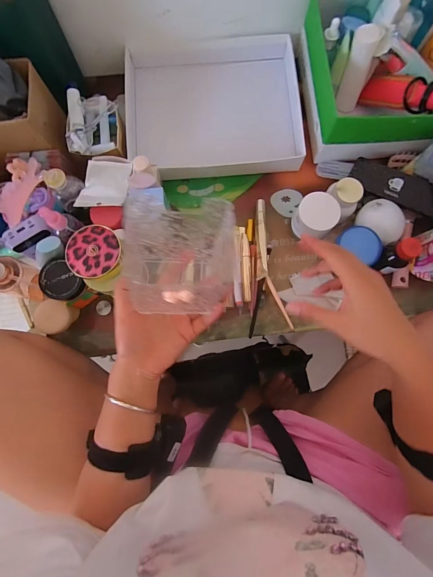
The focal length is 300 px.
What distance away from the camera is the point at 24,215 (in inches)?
18.05

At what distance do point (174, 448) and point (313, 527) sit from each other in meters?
0.184

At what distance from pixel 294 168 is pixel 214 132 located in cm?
18.1

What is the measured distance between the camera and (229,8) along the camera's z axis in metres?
0.515

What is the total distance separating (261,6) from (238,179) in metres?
0.284

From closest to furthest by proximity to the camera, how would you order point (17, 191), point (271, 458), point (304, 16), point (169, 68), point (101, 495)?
point (101, 495) → point (271, 458) → point (17, 191) → point (304, 16) → point (169, 68)

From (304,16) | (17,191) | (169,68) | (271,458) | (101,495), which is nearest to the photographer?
(101,495)

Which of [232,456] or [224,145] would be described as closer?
[232,456]

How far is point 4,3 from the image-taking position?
397mm

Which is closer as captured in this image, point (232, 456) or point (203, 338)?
point (232, 456)

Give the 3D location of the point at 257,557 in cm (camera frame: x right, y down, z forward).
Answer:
(3.1, 20.2, 22.7)

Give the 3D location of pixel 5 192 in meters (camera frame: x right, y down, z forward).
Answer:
(-0.324, -0.147, 0.464)

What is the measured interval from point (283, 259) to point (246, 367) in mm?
374

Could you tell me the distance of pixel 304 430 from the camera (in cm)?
44.4

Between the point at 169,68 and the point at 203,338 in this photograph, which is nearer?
the point at 203,338

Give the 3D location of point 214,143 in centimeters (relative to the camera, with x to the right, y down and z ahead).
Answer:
(-0.4, -28.6, 59.6)

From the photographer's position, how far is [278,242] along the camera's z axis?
531mm

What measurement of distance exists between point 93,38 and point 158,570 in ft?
2.355

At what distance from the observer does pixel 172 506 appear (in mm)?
302

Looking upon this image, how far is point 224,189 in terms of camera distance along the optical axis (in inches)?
21.58

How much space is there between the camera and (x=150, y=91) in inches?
22.33

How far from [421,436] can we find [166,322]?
0.955 ft

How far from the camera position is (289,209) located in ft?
1.768
